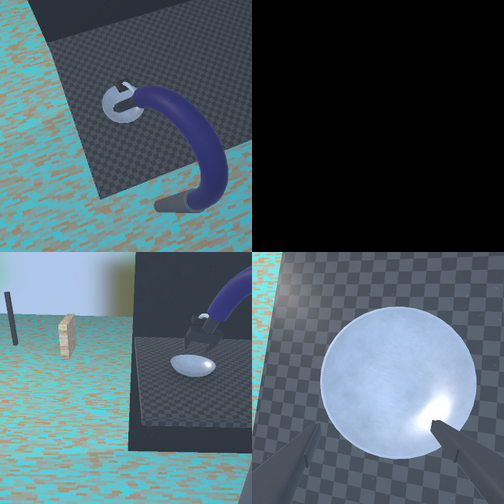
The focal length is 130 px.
Operator: what is distance of the bowl at pixel column 397, row 381 to the camera
(in metres) No need to be exact. Tell me briefly.
Robot: I'd estimate 0.20 metres.
Operator: what is distance of the surface at column 252, row 408 to the camera
(in metres) No need to be exact. Tell me briefly.
Robot: I'd estimate 1.13 metres.
Operator: what is distance of the surface at column 434, row 482 to the camera
(in metres) No need to be exact. Tell me briefly.
Robot: I'd estimate 0.19 metres.
Operator: what is distance of the surface at column 395, row 492 to the camera
(in metres) No need to be exact. Tell me briefly.
Robot: I'd estimate 0.19 metres.
Operator: what is distance of the surface at column 259, row 260 to the camera
(in metres) No need to be exact. Tell me briefly.
Robot: I'd estimate 1.25 metres.
Operator: what is distance of the surface at column 325, row 393 to the camera
(in metres) No need to be exact. Tell me briefly.
Robot: I'd estimate 0.17 metres.
Operator: Guess how far the surface at column 421, row 462 is from the lens. (in metres) No need to be exact. Tell me briefly.
Robot: It's 0.19 metres away.
Operator: What depth does the camera see the surface at column 422, row 395 at in metres? No need to be exact. Tell me briefly.
Robot: The surface at column 422, row 395 sits about 0.19 metres away.
